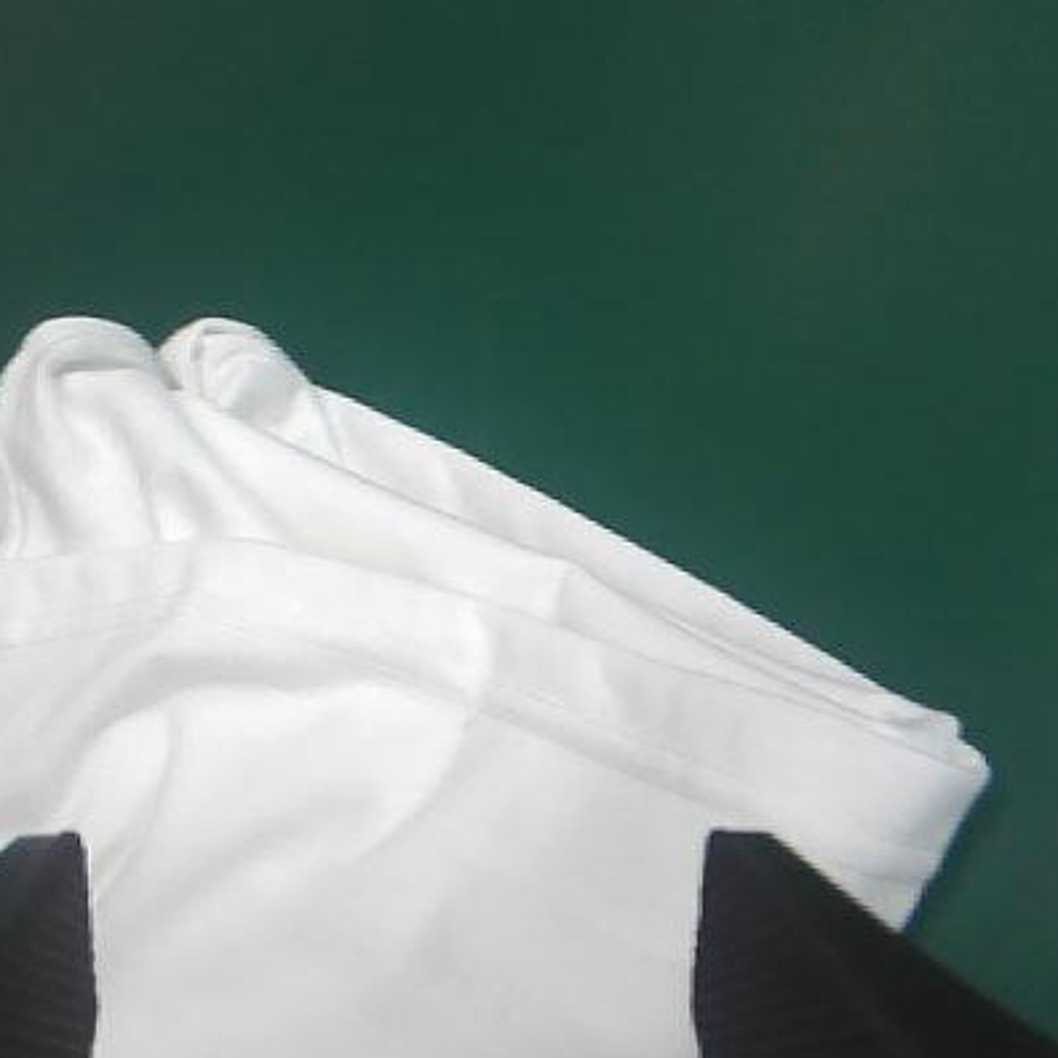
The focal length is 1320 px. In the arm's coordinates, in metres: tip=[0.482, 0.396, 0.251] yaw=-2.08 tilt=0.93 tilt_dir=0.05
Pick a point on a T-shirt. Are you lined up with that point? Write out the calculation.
T-shirt: pixel (319, 773)
Going straight down, the gripper lands at: (856, 1029)
Offset right in the image ≈ -0.116 m
Offset up in the image ≈ 0.059 m
Image right, in the arm's axes = (cos(yaw), sin(yaw)) = (cos(-2.08), sin(-2.08)) = (-0.487, -0.873)
Image up, in the arm's axes = (-sin(yaw), cos(yaw)) = (0.873, -0.487)
Move = offset right × image right + offset up × image up = -0.116 × (-0.487, -0.873) + 0.059 × (0.873, -0.487) = (0.108, 0.073) m
New position = tip + move = (0.482, 0.396) + (0.108, 0.073) = (0.590, 0.469) m
Length of the move = √(0.108² + 0.073²) = 0.130 m
Lined up (within 0.02 m)? 0.130 ≥ 0.02, so no
